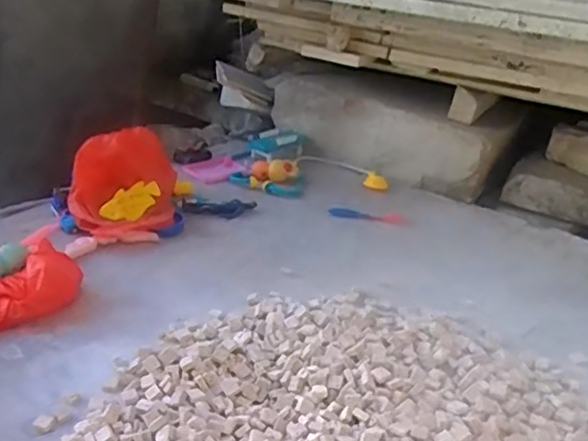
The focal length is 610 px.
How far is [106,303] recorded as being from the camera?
769 millimetres

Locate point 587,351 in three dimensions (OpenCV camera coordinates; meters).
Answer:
(0.362, 0.164, 0.773)

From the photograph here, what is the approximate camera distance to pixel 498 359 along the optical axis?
691 millimetres

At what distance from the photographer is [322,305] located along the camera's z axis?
0.77 metres

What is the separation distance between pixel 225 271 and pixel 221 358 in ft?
0.72

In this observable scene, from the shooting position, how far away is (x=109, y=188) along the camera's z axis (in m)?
0.94

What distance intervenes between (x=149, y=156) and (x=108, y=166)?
2.53 inches

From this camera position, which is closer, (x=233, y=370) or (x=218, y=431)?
(x=218, y=431)

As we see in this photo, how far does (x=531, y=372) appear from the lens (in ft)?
2.26

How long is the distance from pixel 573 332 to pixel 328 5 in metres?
0.63

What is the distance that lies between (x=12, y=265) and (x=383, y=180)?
0.71 metres

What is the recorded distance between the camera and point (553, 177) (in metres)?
1.19

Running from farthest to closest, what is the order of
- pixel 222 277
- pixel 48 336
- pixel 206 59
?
pixel 206 59, pixel 222 277, pixel 48 336

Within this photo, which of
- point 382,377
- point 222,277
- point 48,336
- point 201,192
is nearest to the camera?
point 382,377

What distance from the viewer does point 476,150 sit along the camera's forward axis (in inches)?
45.91

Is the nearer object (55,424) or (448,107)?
(55,424)

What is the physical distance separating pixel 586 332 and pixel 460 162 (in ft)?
1.52

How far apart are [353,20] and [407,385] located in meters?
0.67

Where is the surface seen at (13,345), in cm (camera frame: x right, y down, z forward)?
(-32.5, 14.5, 67.7)

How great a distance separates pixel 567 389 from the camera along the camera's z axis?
68.1 centimetres

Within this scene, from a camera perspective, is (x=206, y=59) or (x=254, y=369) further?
(x=206, y=59)

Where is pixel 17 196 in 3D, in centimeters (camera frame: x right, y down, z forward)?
(-74.8, -6.4, 161.1)

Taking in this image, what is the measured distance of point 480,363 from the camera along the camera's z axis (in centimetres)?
67.1
